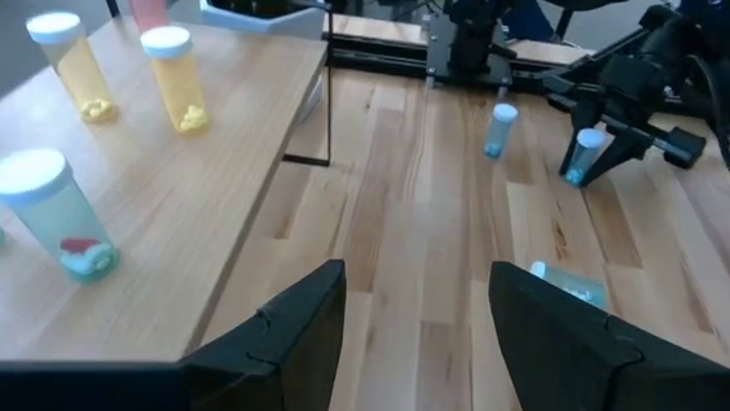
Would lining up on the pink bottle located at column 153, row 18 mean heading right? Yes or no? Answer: no
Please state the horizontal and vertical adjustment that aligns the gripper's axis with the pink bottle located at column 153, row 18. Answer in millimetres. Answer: To line the gripper up with the pink bottle located at column 153, row 18 in its own frame, it should move 186 mm to the left and 82 mm up.
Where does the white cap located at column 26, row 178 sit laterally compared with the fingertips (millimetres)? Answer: Roughly 146 mm to the left for the white cap located at column 26, row 178.
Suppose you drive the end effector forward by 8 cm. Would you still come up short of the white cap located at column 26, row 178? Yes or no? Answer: no
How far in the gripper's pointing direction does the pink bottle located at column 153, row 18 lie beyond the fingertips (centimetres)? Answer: Approx. 24.2 cm.
